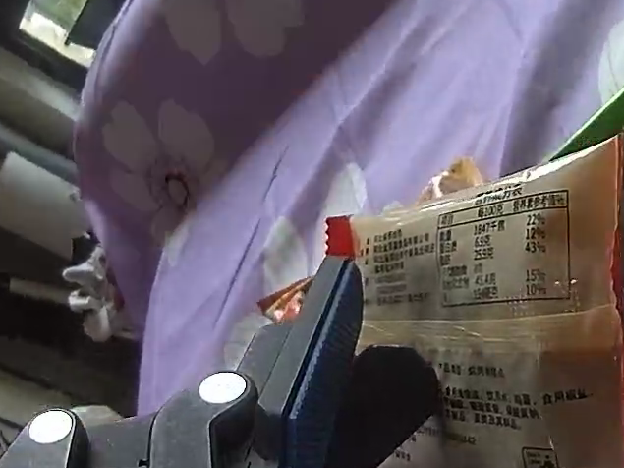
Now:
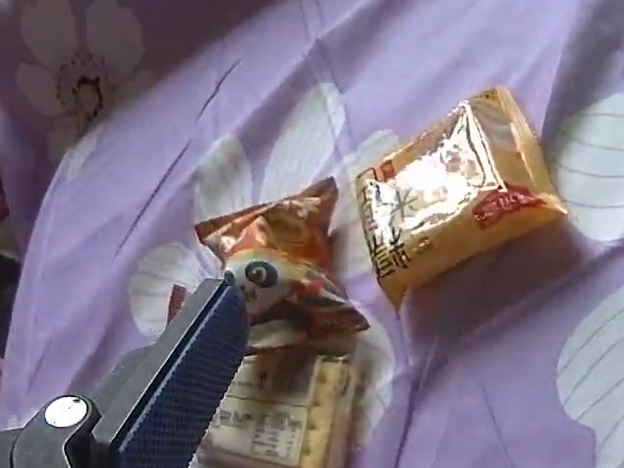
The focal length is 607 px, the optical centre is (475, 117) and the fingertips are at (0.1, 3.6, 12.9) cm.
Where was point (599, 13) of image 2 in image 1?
[537, 74]
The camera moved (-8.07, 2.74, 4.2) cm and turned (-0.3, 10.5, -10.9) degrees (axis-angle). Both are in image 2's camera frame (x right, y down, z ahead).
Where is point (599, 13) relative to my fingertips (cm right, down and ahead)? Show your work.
In image 1: (537, 74)
Lens distortion: small
Without the rotation = (537, 74) rotated by (0.3, -10.5, 10.9) degrees = (433, 73)
Parallax in x = 433 - 599 = -166 px
Pixels from centre = 433 - 475 = -42 px
Depth = (focal length * move right - pixels from centre * move ahead) / parallax = (607 * (-8.07) - (-42) * 4.2) / (-166) = (-4898.49 - (-176.4)) / (-166) = -4722.09 / (-166) = 28.4 cm
Right of the camera ≈ 6.0 cm
Down from the camera ≈ -5.0 cm
From the fingertips = (right, down, depth) - fingertips = (6.0, -5.0, 28.4) - (0.1, 3.6, 12.9) = (5.9, -8.6, 15.5) cm
Would closing now pinch that exact spot? no
